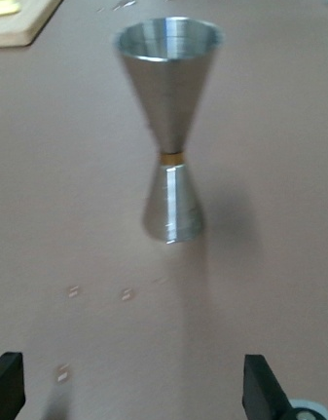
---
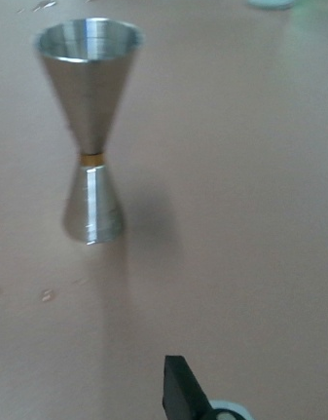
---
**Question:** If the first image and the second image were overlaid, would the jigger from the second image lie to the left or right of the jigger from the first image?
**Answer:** left

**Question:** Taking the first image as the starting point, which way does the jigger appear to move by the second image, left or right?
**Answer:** left

